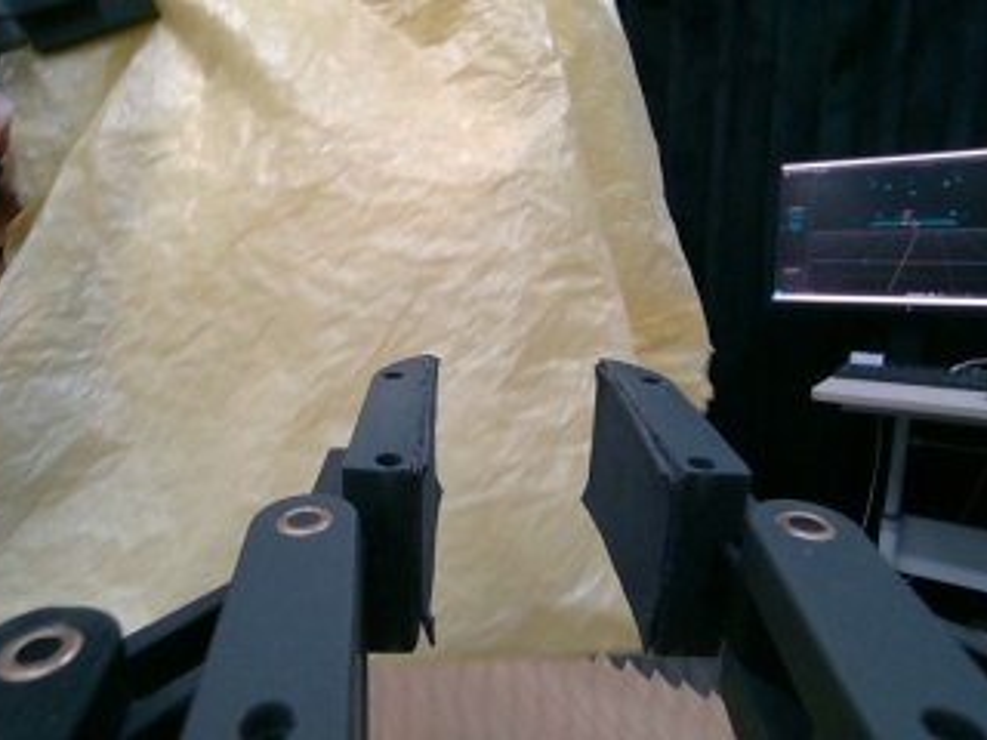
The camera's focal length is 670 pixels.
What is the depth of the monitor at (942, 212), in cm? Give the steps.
Real size ≈ 34.1 cm
Edge pixels: (942, 152), (942, 306)
Size in pixels = 306 − 152 = 154 px
Depth = focal length × real size ÷ size in pixels = 670 × 34.1 ÷ 154 = 148.4 cm
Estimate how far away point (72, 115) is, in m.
0.19
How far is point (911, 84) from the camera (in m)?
1.68
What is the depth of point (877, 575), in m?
0.06
